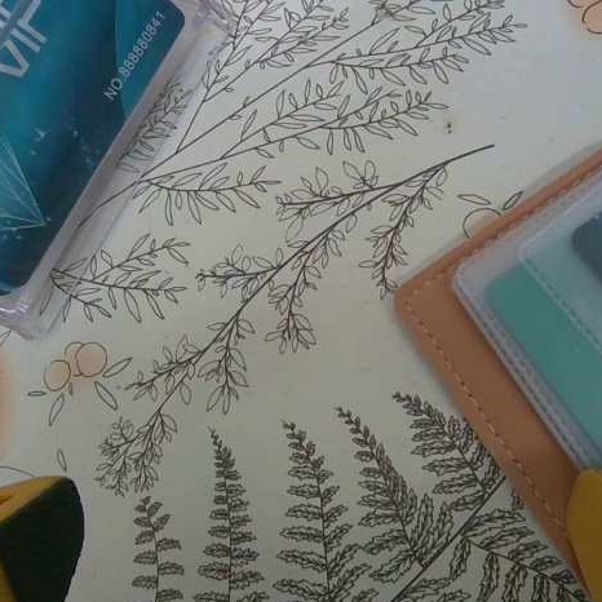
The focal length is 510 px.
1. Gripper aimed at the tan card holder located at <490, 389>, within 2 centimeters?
no
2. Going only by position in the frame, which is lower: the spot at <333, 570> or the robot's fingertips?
the spot at <333, 570>
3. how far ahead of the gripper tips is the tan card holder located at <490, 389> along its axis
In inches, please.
0.7 inches
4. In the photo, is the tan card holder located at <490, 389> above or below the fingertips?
above
